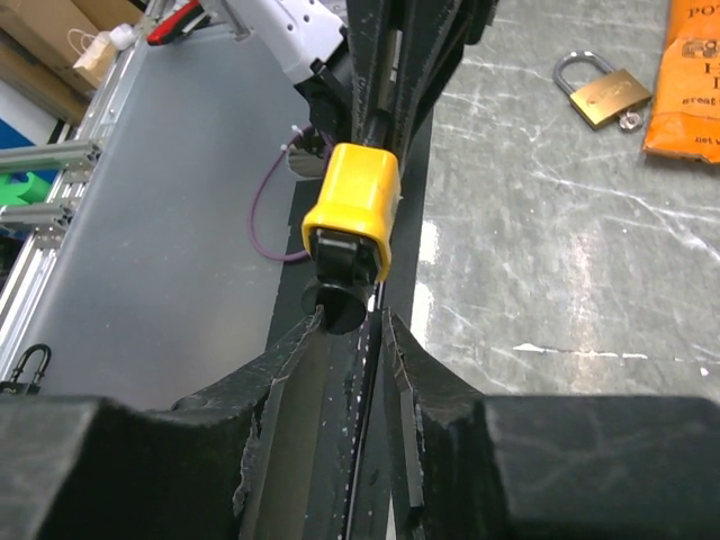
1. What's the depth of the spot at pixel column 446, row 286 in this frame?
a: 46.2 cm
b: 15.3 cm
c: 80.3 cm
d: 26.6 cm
a: 46.2 cm
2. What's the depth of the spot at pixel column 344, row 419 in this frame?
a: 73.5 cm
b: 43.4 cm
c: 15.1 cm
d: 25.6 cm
b: 43.4 cm
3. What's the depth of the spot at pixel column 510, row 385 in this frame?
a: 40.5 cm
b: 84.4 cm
a: 40.5 cm
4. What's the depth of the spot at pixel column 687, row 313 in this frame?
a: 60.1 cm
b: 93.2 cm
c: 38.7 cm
c: 38.7 cm
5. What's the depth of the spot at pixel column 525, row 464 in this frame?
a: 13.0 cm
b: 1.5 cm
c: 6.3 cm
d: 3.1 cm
d: 3.1 cm
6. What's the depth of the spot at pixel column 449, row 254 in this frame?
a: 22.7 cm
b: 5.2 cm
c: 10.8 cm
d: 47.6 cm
d: 47.6 cm
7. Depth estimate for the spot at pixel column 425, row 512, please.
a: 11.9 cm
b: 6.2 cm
b: 6.2 cm
